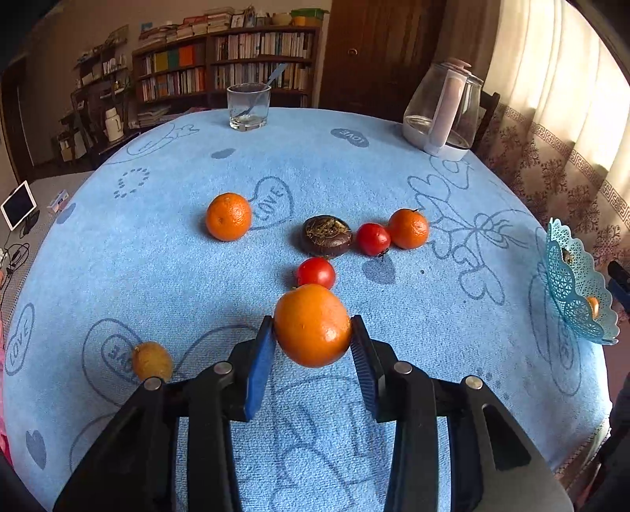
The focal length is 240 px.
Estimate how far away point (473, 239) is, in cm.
23.7
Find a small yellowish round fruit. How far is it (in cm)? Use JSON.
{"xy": [152, 360], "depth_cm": 10.8}
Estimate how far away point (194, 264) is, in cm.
17.7
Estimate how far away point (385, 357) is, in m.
0.081
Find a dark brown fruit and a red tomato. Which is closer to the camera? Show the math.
Dark brown fruit: pixel (327, 237), depth ≈ 18.6 cm
Red tomato: pixel (315, 271), depth ≈ 16.2 cm
Compare the depths: 16.2 < 18.6
Closer: red tomato
